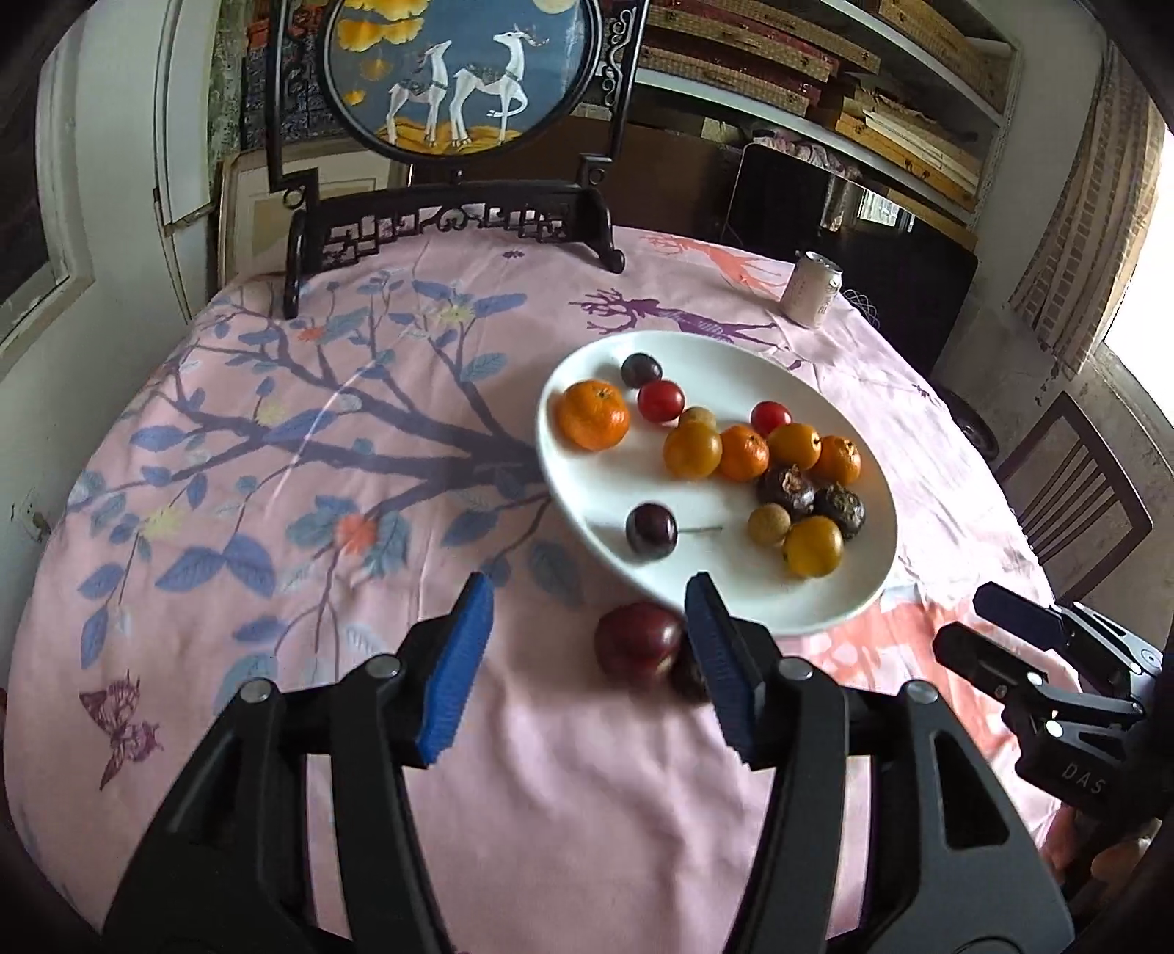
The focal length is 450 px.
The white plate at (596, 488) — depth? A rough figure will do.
0.26 m
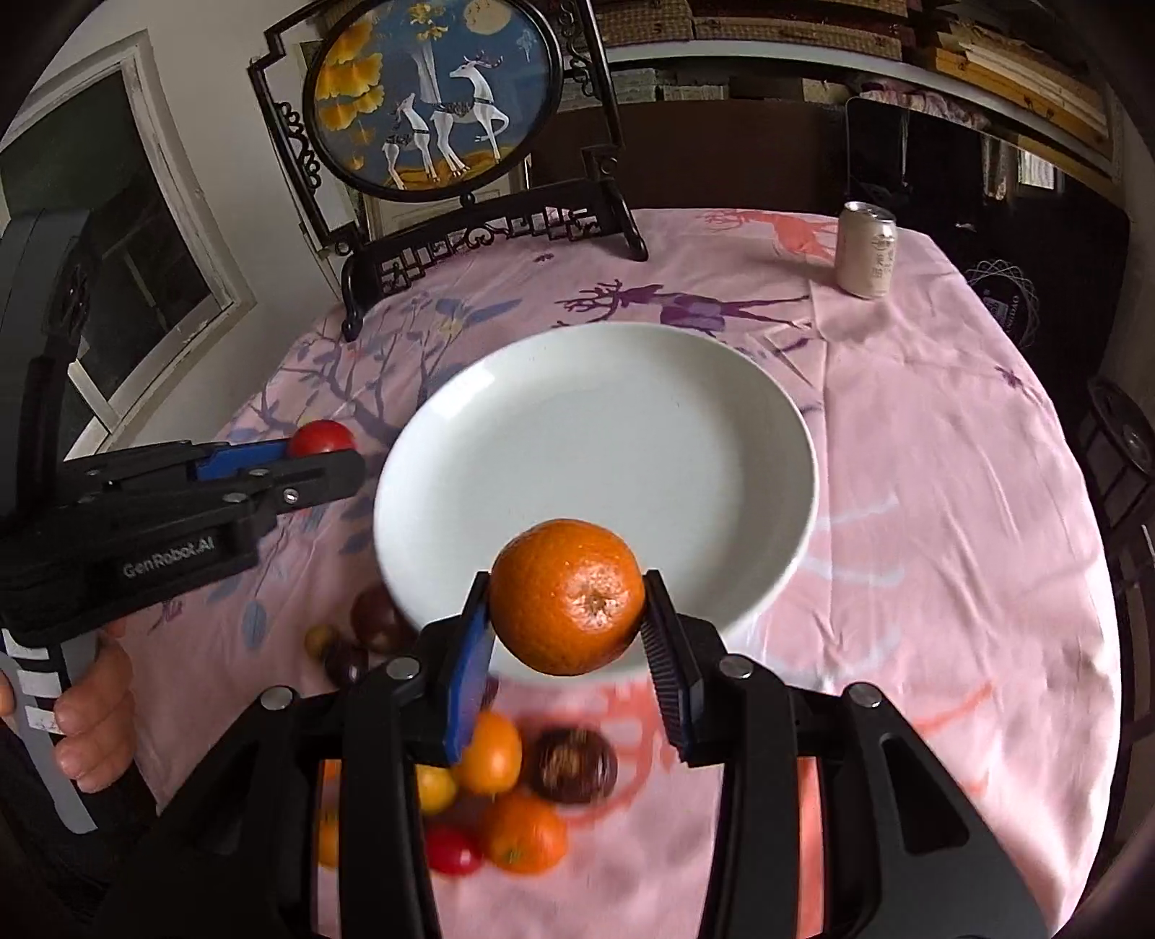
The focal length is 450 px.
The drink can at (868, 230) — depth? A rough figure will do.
0.30 m
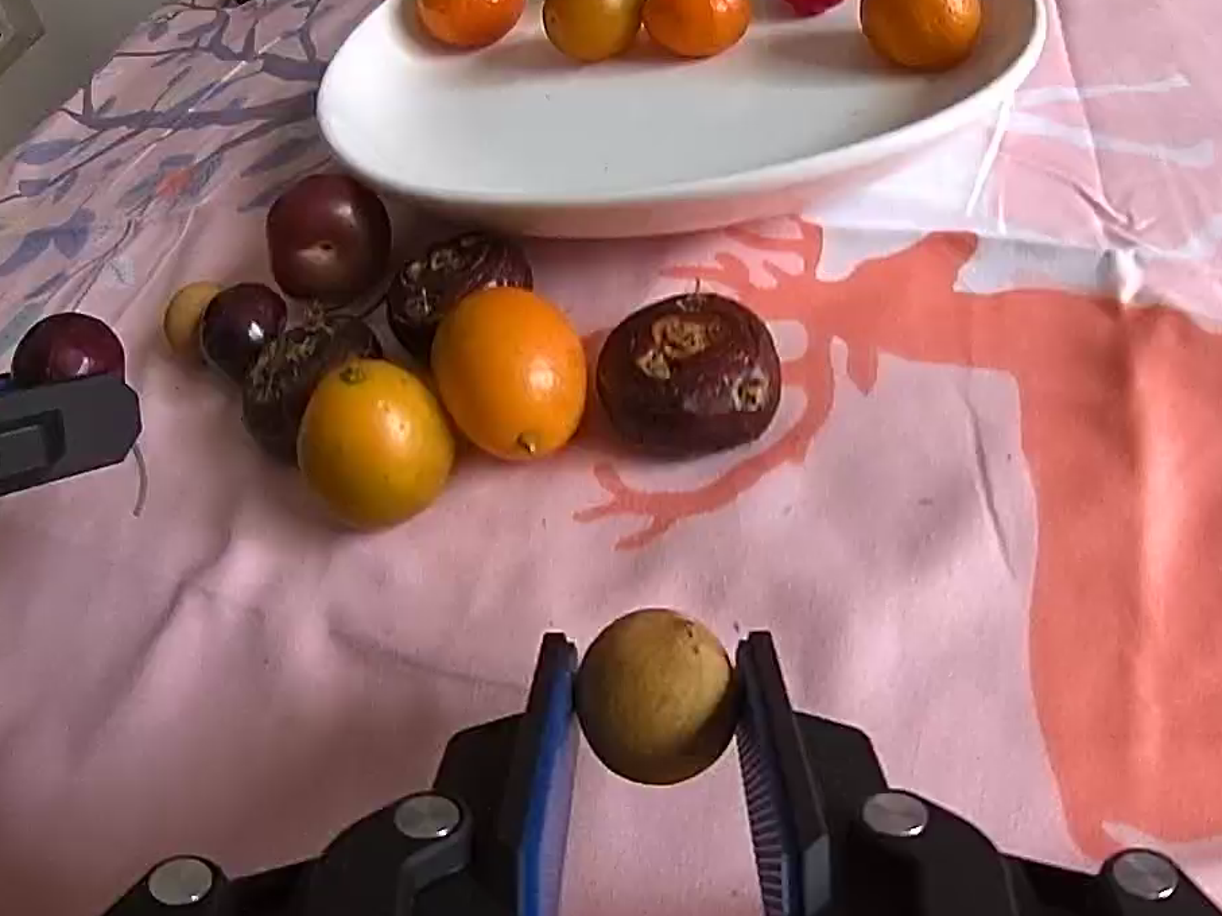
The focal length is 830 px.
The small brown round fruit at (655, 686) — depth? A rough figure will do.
0.10 m
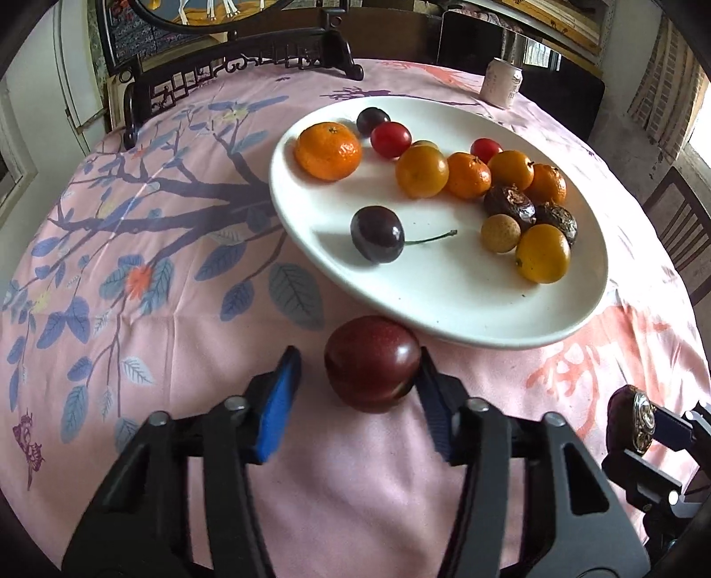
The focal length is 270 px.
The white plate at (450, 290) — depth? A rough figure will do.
0.14 m
